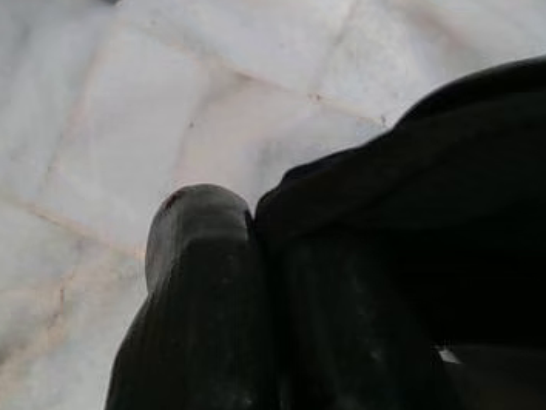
The point at x=158, y=48 has a depth from the camera of 71.9 cm.
In camera coordinates, the point at x=127, y=136 has a depth of 69.6 cm.
Weighing the point at x=90, y=25 against the point at x=259, y=238 for camera distance, the nearer is the point at x=259, y=238.
Measured from the camera, the closer of the point at x=73, y=355 and the point at x=198, y=272 is the point at x=198, y=272.
The camera depth at the point at x=144, y=51 is 71.9 cm.
